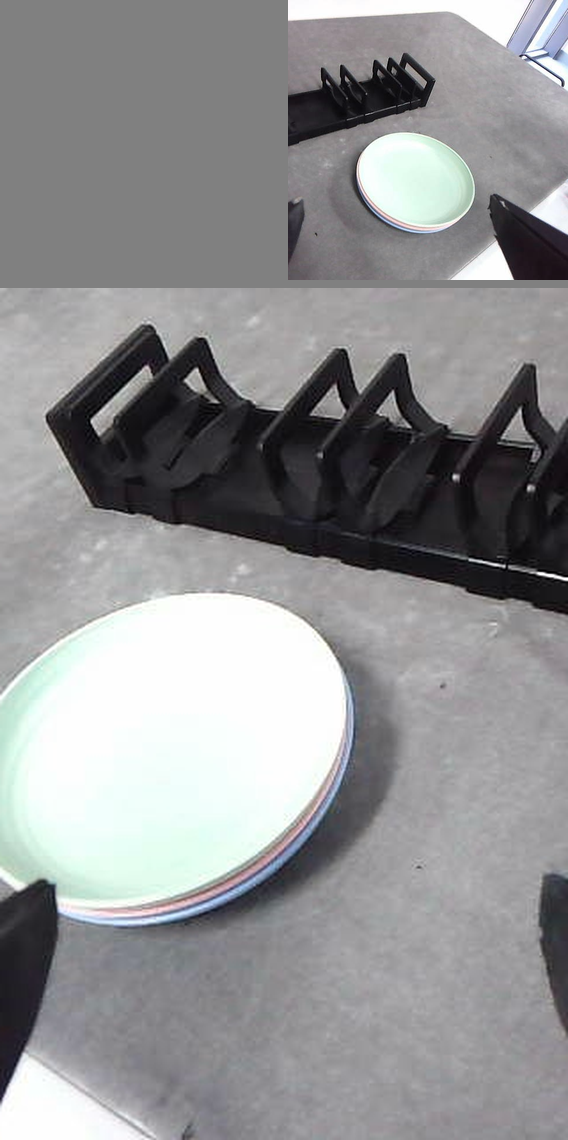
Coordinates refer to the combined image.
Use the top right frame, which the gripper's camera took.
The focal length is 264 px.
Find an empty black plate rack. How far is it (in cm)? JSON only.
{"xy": [323, 102], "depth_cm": 56.8}
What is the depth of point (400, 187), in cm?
46.6
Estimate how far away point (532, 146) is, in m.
0.65
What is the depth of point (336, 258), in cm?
36.9
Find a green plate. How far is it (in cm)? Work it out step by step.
Position in the image: (415, 178)
Opposite edges: (358, 160), (471, 205)
Span in the image = √((471 − 358)² + (205 − 160)²) = 122 px
Real span ≈ 20.3 cm
Depth = focal length × real span ÷ span in the image = 264 × 20.3 ÷ 122 = 43.9 cm
